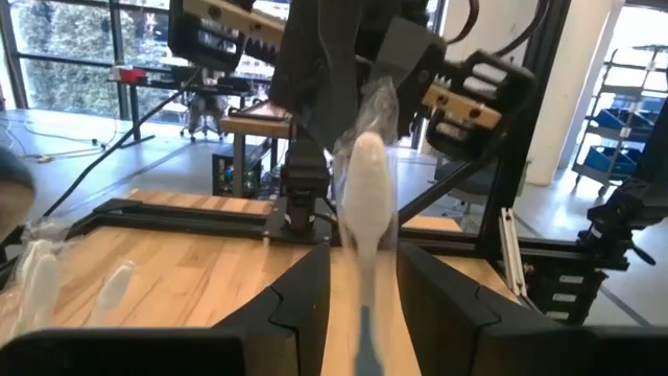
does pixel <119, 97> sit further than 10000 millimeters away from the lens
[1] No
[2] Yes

[1] No

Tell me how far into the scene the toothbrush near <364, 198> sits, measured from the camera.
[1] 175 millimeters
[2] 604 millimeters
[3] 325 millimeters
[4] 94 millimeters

[4] 94 millimeters

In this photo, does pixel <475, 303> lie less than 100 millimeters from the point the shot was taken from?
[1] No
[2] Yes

[2] Yes

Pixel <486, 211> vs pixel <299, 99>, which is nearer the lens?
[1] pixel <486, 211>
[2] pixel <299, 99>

[2] pixel <299, 99>

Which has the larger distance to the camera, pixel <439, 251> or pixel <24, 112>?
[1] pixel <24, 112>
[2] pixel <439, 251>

[1] pixel <24, 112>

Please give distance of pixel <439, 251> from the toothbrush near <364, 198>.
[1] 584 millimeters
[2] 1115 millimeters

[1] 584 millimeters

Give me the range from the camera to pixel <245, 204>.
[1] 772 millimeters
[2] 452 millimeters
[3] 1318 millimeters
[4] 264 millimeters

[1] 772 millimeters

